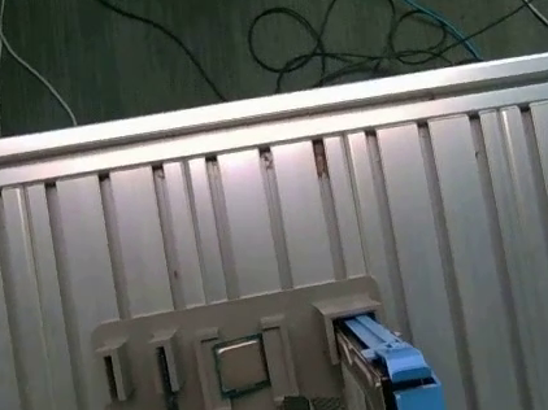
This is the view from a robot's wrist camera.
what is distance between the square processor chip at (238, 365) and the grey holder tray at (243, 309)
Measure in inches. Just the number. 1.5
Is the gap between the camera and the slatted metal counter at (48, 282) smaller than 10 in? No.
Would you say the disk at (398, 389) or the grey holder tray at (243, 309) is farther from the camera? grey holder tray
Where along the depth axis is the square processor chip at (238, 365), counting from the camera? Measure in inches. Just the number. 13.9
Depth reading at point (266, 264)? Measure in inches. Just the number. 14.8
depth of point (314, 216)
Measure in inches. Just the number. 14.9
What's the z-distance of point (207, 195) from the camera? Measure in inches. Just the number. 14.9
